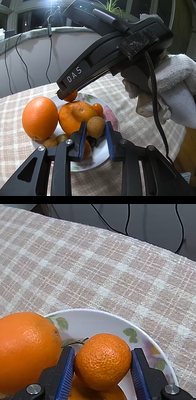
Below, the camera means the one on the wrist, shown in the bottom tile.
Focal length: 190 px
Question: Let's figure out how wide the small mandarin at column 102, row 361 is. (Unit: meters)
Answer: Approximately 0.031 meters

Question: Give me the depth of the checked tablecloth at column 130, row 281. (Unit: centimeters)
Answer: Approximately 21.6 centimeters

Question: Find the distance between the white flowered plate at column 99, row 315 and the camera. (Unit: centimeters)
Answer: Approximately 17.0 centimeters

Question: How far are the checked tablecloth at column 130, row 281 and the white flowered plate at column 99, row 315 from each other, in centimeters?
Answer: Approximately 6.8 centimeters

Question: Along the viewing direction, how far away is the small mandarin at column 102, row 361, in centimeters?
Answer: Approximately 10.5 centimeters

